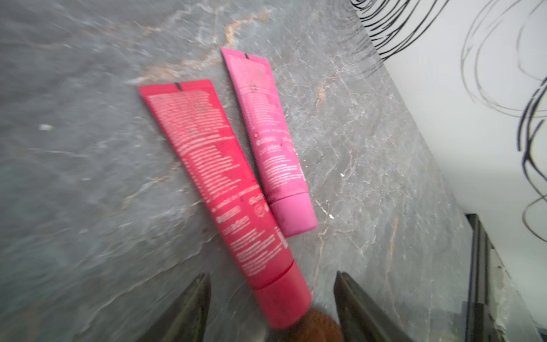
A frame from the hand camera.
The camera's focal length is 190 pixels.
### Compute the up-down displacement of the red toothpaste tube at (185, 106) from the gripper's pointing axis in the gripper frame. Measure in millimeters.
Around 69 mm up, I think.

### Compute the up-down displacement of the cap at (283, 299) from the gripper's pointing axis in the gripper frame. Measure in millimeters.
Around 12 mm down, I think.

### Work out how far the red toothpaste tube at (185, 106) is from the camera's viewpoint. Measure in millimeters.
Around 118 mm.

